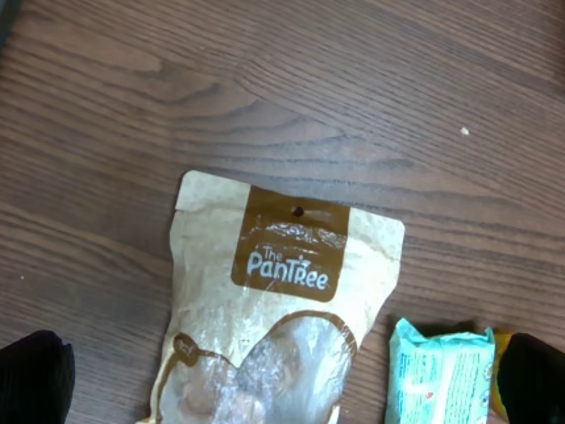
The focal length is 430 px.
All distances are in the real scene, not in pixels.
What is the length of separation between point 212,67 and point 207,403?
0.218 metres

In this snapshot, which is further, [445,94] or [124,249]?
[445,94]

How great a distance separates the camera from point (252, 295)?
264 mm

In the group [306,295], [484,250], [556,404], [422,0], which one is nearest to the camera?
[556,404]

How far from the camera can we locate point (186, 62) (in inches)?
11.03

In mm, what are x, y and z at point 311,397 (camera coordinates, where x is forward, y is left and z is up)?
(288, -19, -124)

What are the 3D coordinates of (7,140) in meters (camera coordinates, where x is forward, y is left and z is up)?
(0.267, 0.176, 0.046)

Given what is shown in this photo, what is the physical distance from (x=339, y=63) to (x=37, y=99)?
0.658 ft

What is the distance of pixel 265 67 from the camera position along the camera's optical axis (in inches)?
11.34

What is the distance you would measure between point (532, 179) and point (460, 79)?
9.5cm

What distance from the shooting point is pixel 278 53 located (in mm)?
289

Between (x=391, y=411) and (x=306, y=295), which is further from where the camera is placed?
(x=391, y=411)

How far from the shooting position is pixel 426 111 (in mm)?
308

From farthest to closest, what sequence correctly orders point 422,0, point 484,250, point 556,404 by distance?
point 484,250
point 422,0
point 556,404

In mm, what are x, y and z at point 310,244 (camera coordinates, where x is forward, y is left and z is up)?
(276, -17, -21)

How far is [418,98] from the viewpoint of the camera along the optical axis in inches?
12.04

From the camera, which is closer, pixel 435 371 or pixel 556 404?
pixel 556 404

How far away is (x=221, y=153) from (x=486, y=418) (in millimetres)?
263

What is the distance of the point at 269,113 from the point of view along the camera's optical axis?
0.291 metres

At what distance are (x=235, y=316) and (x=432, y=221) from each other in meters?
0.159

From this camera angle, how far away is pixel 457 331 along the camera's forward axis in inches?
12.80

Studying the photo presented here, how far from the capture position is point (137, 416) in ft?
0.967

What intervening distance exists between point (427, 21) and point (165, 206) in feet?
0.737
